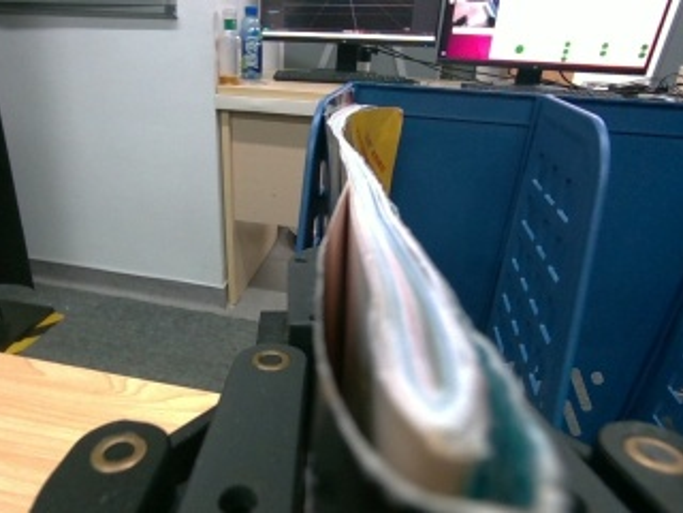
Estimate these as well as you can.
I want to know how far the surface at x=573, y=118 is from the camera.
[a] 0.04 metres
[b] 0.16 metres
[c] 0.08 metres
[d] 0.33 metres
b
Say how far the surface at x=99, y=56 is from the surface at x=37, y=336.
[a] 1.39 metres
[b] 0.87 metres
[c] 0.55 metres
b
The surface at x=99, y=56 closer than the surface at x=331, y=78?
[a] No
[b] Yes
b
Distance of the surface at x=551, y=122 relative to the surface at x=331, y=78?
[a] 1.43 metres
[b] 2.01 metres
a
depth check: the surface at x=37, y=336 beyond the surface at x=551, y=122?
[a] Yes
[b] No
a
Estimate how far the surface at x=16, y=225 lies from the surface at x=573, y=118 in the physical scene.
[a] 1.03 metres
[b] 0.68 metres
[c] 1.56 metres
c
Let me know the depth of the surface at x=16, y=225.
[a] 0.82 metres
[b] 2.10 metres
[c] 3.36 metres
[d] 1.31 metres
d
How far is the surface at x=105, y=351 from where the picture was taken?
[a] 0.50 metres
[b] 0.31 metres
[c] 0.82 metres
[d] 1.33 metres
d
